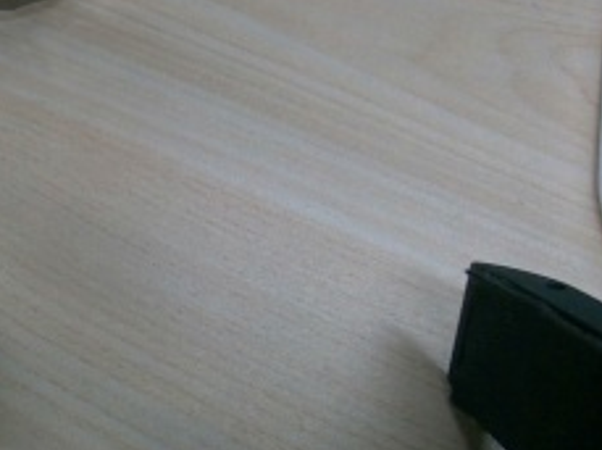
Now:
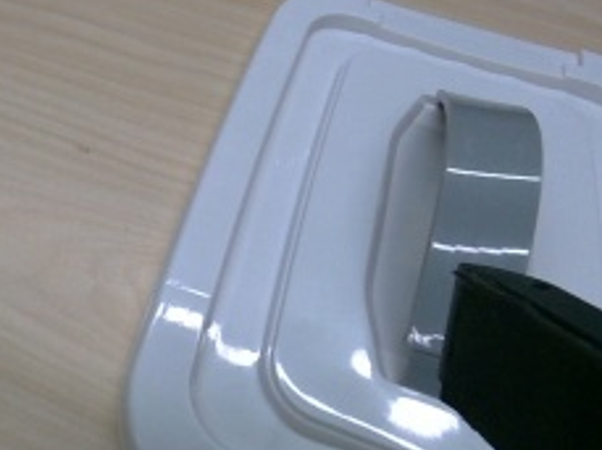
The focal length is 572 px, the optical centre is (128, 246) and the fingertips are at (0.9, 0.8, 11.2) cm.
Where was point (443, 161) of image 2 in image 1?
out of view
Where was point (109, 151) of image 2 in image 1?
out of view
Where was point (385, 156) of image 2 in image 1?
out of view
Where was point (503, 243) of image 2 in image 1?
out of view
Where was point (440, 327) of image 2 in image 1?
out of view
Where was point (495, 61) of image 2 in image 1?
out of view
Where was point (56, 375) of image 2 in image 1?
[493, 175]
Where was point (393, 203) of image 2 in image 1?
out of view
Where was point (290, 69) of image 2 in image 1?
out of view
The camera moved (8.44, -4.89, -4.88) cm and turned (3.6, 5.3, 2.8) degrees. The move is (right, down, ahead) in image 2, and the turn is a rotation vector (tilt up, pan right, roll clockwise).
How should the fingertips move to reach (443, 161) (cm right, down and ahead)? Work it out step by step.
Match in image 1: out of view, so can't triangulate
Depth by eye ~ 16.3 cm
Right of the camera = (x - centre x) * depth / focal length = (443 - 128) * 16.3 / 572 = 9.0 cm
Down from the camera = (y - centre y) * depth / focal length = (161 - 246) * 16.3 / 572 = -2.4 cm
Offset = (right, down, depth) - fingertips = (9.0, -2.4, 16.3) - (0.9, 0.8, 11.2) = (8.1, -3.2, 5.1) cm
Is that point where the fingertips would close? no
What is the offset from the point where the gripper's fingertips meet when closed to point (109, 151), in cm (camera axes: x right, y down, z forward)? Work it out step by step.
Match in image 1: out of view, so can't triangulate
Depth by eye ~ 21.8 cm
Right of the camera = (x - centre x) * depth / focal length = (109 - 128) * 21.8 / 572 = -0.7 cm
Down from the camera = (y - centre y) * depth / focal length = (151 - 246) * 21.8 / 572 = -3.6 cm
Offset = (right, down, depth) - fingertips = (-0.7, -3.6, 21.8) - (0.9, 0.8, 11.2) = (-1.6, -4.4, 10.6) cm
Is that point where the fingertips would close? no
